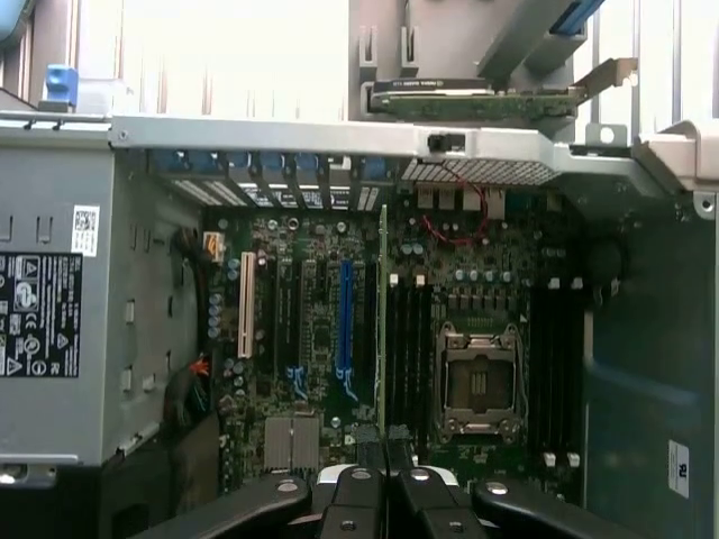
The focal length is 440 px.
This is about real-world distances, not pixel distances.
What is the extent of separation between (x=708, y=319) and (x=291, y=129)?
258 mm

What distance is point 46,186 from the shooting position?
0.740 feet

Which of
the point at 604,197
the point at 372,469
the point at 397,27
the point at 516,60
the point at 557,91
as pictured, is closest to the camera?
the point at 372,469

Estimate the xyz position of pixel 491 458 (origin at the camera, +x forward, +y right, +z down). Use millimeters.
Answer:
(377, 114, 158)

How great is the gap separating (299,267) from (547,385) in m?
0.235

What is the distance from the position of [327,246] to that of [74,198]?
19.4cm

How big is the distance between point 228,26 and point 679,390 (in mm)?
453

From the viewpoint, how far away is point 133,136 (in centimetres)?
22.4

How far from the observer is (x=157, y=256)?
0.947 feet

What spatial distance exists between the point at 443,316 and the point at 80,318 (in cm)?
26.4

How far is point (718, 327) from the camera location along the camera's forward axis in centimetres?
24.0

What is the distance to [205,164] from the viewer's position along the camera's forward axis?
0.852ft

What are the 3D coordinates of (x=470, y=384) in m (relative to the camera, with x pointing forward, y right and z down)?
(0.375, 0.095, 0.093)

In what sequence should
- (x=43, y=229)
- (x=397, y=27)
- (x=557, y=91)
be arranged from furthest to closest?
(x=397, y=27) → (x=557, y=91) → (x=43, y=229)

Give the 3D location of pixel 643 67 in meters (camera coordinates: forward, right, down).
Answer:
(0.416, 0.271, -0.197)

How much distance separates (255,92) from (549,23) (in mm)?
244

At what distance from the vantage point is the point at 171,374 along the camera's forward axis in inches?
12.38

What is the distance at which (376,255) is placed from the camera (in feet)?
1.243

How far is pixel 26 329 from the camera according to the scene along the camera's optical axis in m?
0.223

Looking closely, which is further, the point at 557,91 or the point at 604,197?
the point at 557,91

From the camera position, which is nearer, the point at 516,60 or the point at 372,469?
the point at 372,469

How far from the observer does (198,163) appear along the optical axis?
26.0cm
